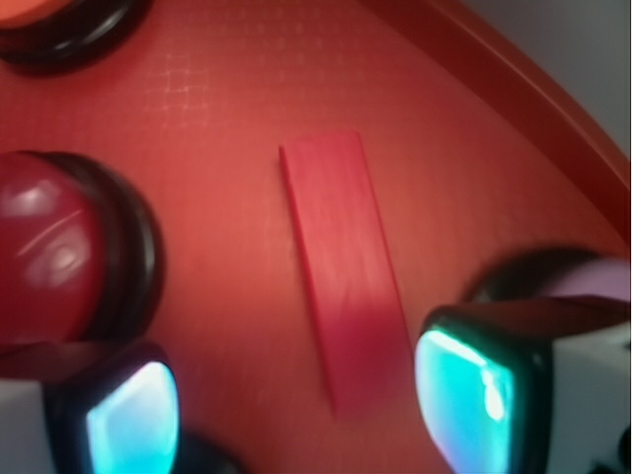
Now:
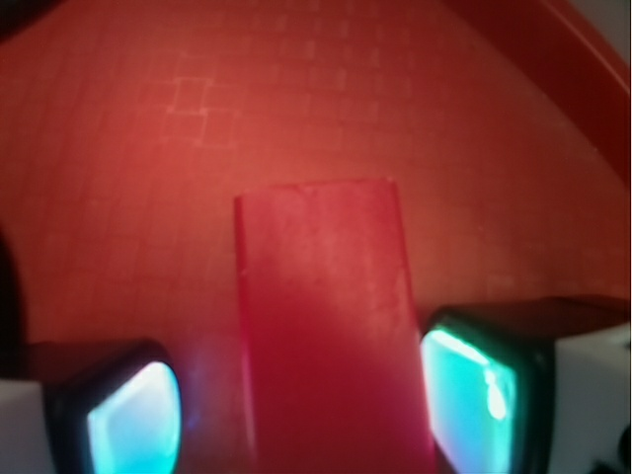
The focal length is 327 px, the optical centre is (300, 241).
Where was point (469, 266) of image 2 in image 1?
[405, 175]
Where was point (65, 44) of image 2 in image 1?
[146, 69]
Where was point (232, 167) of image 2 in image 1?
[267, 135]
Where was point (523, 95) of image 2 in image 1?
[434, 70]
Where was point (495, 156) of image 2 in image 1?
[417, 111]
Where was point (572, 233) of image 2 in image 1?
[467, 151]
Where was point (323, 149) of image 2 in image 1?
[317, 119]
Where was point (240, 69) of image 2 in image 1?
[261, 76]
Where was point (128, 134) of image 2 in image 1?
[203, 123]
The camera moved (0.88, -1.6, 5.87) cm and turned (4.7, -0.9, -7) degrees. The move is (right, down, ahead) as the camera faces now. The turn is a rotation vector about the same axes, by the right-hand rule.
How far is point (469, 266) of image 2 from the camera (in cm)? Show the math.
Same point in image 1: (405, 175)
Lens distortion: small
Without the rotation = (405, 175) rotated by (-4.7, 0.9, 7) degrees = (415, 216)
Shift in x = 415 − 469 = -54 px
Pixels from centre = 415 − 300 = 115 px
Depth = (focal length × move right − pixels from centre × move ahead) / shift = (327 × 0.88 − 115 × 5.87) / (-54) = (287.76 − 675.05) / (-54) = -387.29 / (-54) = 7.2 cm
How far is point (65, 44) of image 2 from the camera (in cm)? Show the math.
Same point in image 1: (146, 69)
Lens distortion: too large to triangulate
Depth by eye ≈ 7.9 cm
